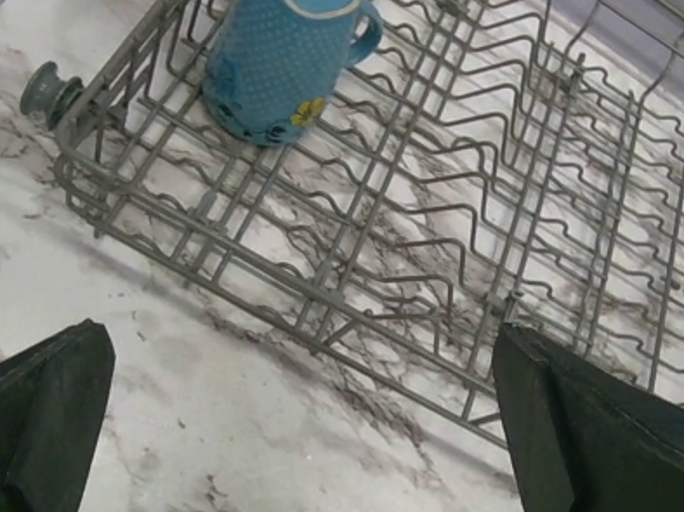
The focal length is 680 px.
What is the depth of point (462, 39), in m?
0.560
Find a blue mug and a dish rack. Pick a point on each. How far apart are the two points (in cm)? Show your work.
Blue mug: at (282, 49), depth ≈ 37.0 cm
Dish rack: at (559, 151), depth ≈ 55.5 cm
Difference in the image plane ≈ 21.5 cm
Depth difference = 55.5 - 37.0 = 18.5 cm
Distance = sqrt(difference in the image plane^2 + depth difference^2) = sqrt(21.5^2 + 18.5^2) = 28.4 cm
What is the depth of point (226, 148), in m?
0.440
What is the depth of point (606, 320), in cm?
51.6
